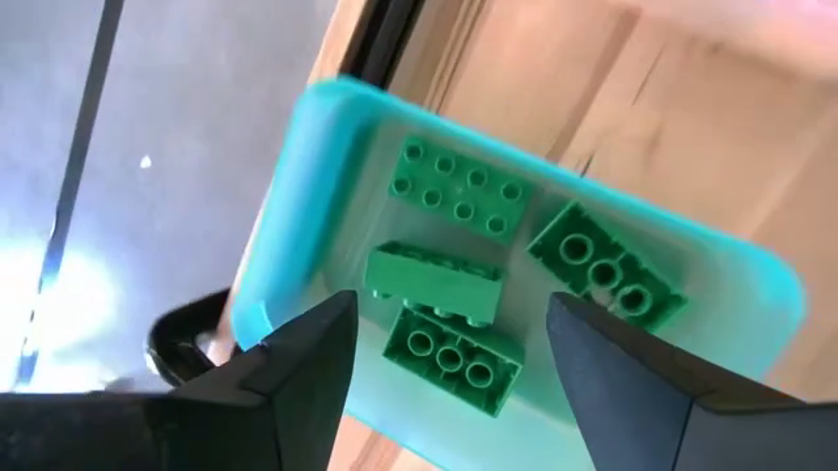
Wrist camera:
How far do the arm's fingertips sit from the teal bin at (x=301, y=196)? Give it in cm. Tell me briefly. -> The gap between the jaw tips and the teal bin at (x=301, y=196) is about 11.5 cm.
